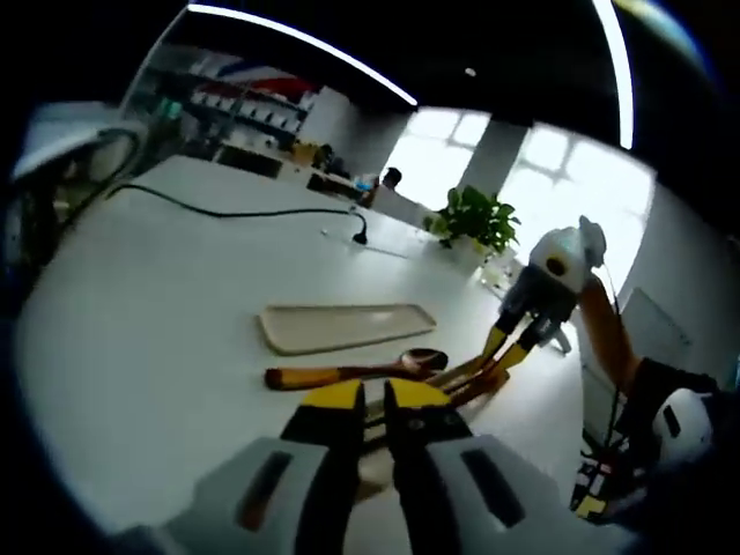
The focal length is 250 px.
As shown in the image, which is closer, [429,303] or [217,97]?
[429,303]

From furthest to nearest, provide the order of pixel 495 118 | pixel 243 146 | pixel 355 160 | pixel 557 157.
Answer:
pixel 355 160 → pixel 495 118 → pixel 243 146 → pixel 557 157

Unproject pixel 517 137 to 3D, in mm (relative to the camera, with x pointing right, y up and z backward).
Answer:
(1671, 1638, -2219)

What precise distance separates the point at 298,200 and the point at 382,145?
408.3 centimetres

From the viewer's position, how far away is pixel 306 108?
12.390ft

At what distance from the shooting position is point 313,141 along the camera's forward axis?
417.3cm

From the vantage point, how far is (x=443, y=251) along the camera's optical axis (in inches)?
44.39

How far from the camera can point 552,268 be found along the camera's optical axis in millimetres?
203

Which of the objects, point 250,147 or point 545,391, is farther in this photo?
point 250,147

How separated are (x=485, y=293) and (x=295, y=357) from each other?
2.266 ft

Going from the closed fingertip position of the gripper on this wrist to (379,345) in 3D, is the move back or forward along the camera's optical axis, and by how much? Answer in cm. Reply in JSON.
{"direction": "forward", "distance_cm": 11.8}

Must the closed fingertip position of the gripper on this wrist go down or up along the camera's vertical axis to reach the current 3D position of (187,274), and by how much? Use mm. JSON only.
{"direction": "up", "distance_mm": 49}

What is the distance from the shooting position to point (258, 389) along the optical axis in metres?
0.13

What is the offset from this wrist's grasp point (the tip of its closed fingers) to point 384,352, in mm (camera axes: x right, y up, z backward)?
(8, -29, -110)

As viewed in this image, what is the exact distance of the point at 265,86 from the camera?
313.0 cm

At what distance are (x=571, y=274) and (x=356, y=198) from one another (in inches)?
108.67

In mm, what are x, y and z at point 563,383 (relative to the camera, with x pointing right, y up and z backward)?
(382, -228, -350)

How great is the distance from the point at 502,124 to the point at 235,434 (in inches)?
135.29

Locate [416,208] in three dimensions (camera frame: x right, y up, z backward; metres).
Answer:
(0.478, 0.808, -2.945)

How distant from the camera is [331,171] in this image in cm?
298.3

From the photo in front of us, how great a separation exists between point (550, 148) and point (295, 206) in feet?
9.26

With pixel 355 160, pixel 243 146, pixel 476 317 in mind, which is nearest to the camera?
pixel 476 317

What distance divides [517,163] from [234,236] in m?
2.95

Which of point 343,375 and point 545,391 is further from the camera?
point 545,391

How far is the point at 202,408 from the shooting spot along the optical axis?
9.4 centimetres

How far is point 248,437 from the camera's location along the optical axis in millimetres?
96

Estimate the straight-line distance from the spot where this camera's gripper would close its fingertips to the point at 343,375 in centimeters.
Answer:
6.0
